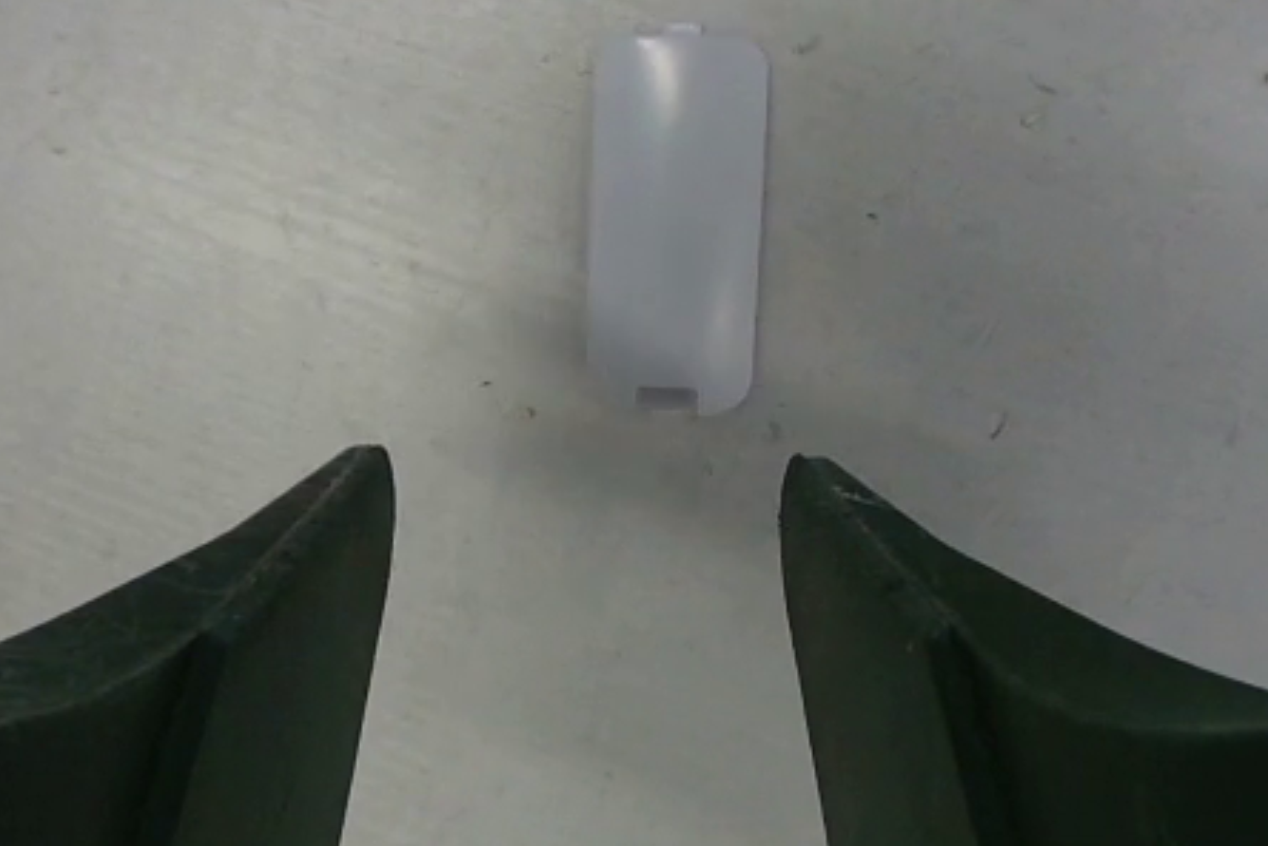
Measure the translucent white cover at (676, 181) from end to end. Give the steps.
True span ≈ 6.3 cm
Edge pixels: (668, 407), (683, 29)
Span in the image = √((683 - 668)² + (407 - 29)²) = 378 px
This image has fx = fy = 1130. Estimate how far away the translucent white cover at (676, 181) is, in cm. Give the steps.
Distance from the camera = focal length × true span / span in the image = 1130 × 6.3 / 378 = 18.8 cm
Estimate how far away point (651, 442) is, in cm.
19.6
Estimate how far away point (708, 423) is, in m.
0.194
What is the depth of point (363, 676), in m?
0.132
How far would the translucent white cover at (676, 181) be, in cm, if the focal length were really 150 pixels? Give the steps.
Distance from the camera = focal length × true span / span in the image = 150 × 6.3 / 378 = 2.5 cm
